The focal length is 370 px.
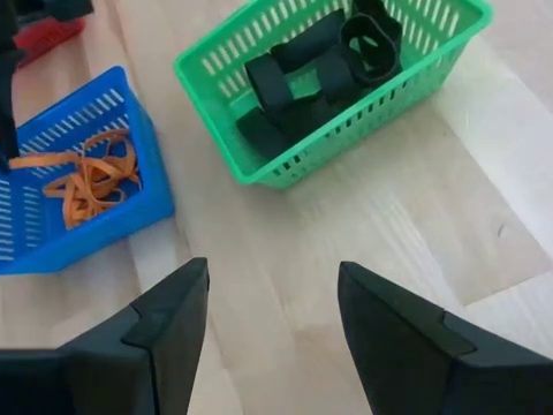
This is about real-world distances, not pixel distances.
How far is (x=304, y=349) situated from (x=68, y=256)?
18.3cm

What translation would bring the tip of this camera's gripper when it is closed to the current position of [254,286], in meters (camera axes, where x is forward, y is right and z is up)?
(0.134, -0.015, -0.032)

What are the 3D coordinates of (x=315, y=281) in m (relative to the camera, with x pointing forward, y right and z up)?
(0.234, 0.023, -0.046)

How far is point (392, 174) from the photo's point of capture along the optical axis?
240 mm

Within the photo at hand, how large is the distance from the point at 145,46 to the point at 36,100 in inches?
5.43

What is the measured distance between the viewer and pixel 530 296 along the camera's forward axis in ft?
0.66

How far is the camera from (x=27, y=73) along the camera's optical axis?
0.39m

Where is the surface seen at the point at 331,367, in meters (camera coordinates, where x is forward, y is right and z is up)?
(0.217, 0.031, -0.092)

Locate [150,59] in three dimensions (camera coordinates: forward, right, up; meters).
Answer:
(0.336, -0.117, 0.137)

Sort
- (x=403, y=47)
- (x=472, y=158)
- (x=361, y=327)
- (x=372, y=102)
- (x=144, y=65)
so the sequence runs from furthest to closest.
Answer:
(x=144, y=65)
(x=403, y=47)
(x=472, y=158)
(x=372, y=102)
(x=361, y=327)

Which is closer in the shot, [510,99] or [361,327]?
[361,327]

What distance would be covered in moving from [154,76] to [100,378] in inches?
13.06

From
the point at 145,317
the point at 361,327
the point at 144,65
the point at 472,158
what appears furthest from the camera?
the point at 144,65

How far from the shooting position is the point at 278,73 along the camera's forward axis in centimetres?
25.8

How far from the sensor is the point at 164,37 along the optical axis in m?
0.34

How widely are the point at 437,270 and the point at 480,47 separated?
14.5 centimetres

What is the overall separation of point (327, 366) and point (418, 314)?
158 mm

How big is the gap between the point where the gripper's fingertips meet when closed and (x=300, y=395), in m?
0.14

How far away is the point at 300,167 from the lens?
234 millimetres

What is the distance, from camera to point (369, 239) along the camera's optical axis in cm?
23.2

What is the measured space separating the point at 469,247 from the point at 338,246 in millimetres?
71

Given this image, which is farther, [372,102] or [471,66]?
[471,66]

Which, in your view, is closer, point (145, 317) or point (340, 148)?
point (145, 317)

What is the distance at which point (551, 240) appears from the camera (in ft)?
0.68

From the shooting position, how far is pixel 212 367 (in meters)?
0.23

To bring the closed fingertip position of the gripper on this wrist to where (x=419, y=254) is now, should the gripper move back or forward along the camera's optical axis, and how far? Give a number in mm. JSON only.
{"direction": "forward", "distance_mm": 112}

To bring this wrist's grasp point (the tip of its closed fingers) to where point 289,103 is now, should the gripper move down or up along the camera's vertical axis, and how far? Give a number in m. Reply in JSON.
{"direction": "up", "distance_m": 0.087}
